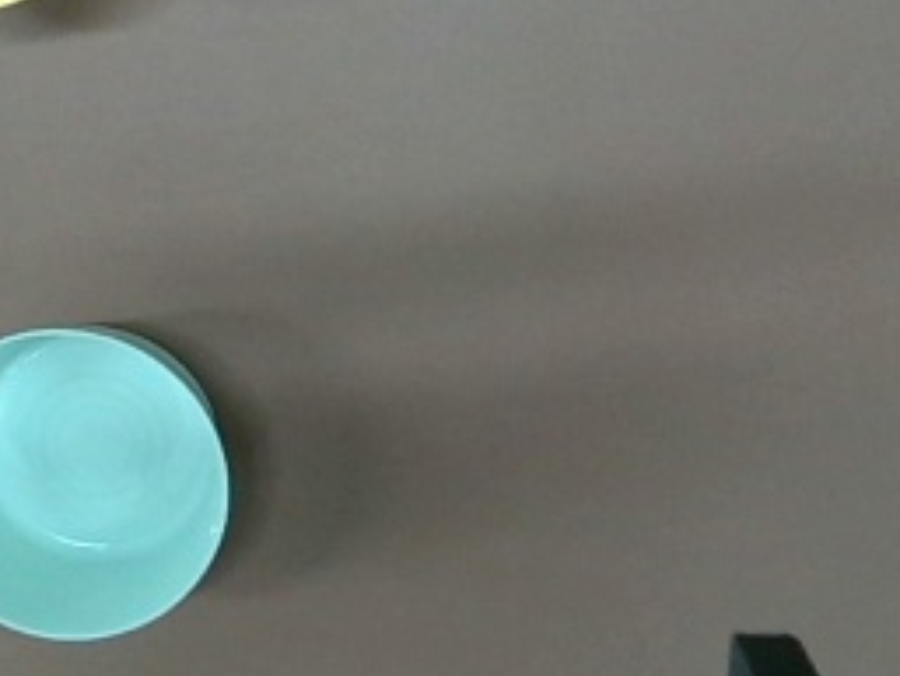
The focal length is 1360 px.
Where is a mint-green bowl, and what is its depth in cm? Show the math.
Position in the image: (64, 450)
Endpoints: (64, 330), (64, 639)
Apparent size = 639 - 330 = 309 px
Real size ≈ 11.5 cm
Depth = focal length · real size / apparent size = 1360 · 11.5 / 309 = 50.6 cm
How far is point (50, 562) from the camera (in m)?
0.530
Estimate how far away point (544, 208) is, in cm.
51.9
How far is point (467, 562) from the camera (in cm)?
54.0
